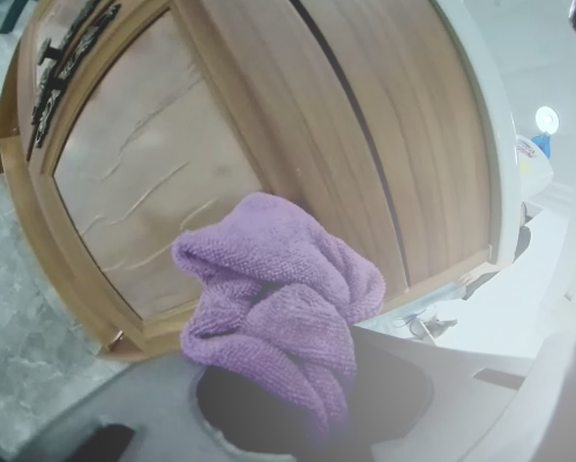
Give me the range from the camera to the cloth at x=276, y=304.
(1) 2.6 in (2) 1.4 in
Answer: 1
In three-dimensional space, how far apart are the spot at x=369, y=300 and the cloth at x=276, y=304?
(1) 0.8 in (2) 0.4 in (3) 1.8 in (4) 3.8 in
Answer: 3
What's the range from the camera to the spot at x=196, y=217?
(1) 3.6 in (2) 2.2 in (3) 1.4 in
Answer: 1
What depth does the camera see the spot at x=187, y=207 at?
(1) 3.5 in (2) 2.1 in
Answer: 1
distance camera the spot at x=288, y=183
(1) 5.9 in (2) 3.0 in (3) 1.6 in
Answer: 2
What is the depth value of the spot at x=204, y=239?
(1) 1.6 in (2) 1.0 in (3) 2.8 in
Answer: 3
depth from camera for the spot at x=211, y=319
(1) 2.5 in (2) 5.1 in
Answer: 1
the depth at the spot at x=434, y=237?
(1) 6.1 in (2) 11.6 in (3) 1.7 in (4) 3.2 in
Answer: 4
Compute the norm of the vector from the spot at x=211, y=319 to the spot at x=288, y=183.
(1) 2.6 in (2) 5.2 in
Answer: 1
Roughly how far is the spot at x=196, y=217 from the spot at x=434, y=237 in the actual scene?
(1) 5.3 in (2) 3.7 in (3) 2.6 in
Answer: 1
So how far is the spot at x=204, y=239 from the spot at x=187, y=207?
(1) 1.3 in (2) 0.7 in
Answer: 1
